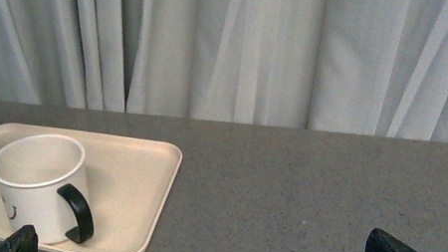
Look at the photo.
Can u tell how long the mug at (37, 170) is 11.8 centimeters or so.
